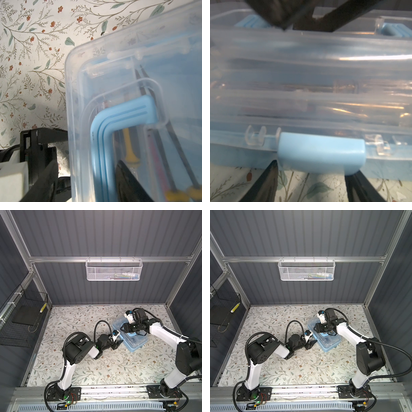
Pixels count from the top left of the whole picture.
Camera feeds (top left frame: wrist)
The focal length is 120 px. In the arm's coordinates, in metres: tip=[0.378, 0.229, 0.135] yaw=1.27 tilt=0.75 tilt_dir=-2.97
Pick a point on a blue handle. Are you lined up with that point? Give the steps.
Blue handle: pixel (106, 134)
Going straight down, the gripper lands at: (113, 143)
Error right in the picture ≈ 0.016 m (measured parallel to the ground, though from here the point appears left of the landing spot)
Error up in the picture ≈ 0.025 m
Picture right, in the arm's axes = (cos(yaw), sin(yaw)) = (cos(1.27), sin(1.27)) = (0.296, 0.955)
Picture up, in the arm's axes = (-sin(yaw), cos(yaw)) = (-0.955, 0.296)
Move = error right × picture right + error up × picture up = 0.016 × (0.296, 0.955) + 0.025 × (-0.955, 0.296) = (-0.019, 0.023) m
Target = tip + move = (0.378, 0.229) + (-0.019, 0.023) = (0.359, 0.252) m
Length of the move = √((-0.019)² + 0.023²) = 0.030 m
Lined up (within 0.02 m)? 0.030 ≥ 0.02, so no
